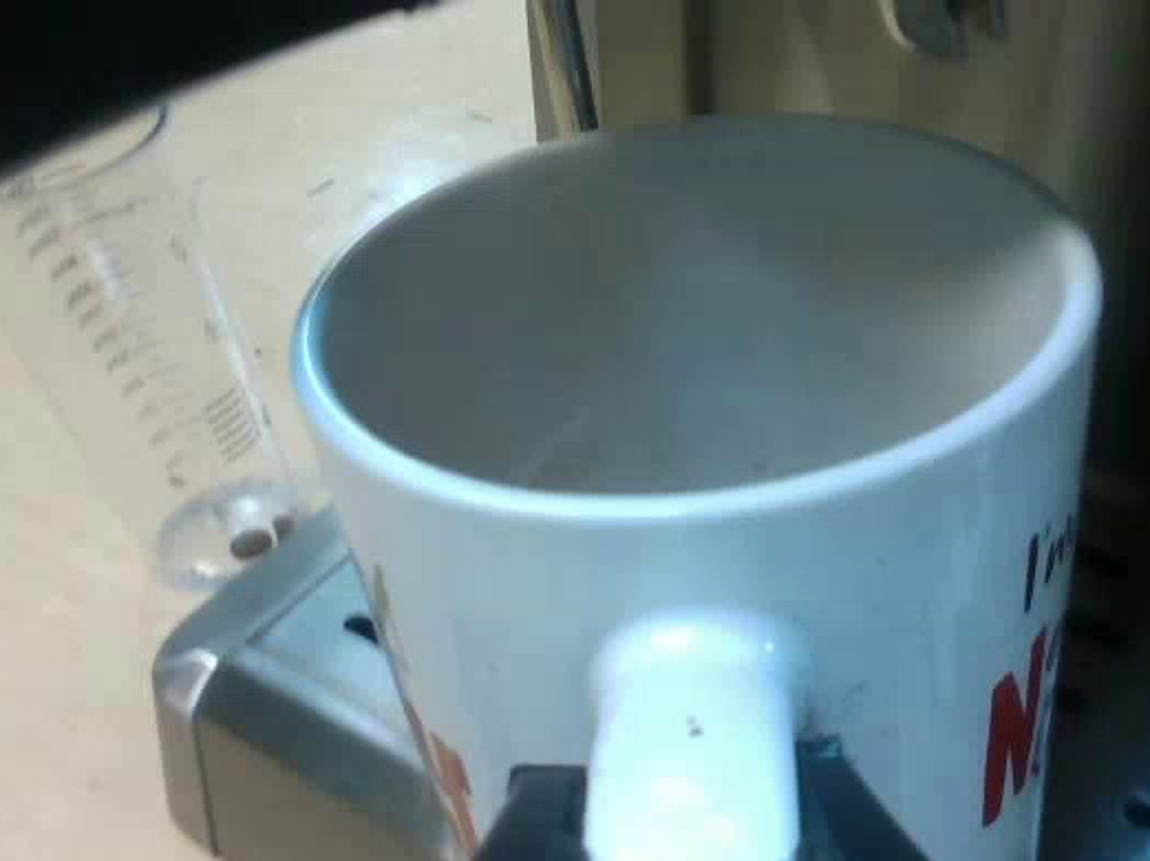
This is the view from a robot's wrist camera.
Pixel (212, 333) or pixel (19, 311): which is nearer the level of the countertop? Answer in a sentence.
It's pixel (212, 333).
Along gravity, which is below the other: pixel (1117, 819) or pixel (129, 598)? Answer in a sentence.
Pixel (129, 598) is lower.
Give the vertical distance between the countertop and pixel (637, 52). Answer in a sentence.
It's 124 millimetres up.
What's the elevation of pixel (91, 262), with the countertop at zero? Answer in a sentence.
Its height is 93 millimetres.
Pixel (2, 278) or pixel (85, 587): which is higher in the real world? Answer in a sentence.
It's pixel (2, 278).
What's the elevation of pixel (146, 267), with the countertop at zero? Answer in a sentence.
It's 88 millimetres up.
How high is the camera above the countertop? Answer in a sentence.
It's 226 millimetres up.
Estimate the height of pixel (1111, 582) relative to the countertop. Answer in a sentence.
Its height is 54 millimetres.
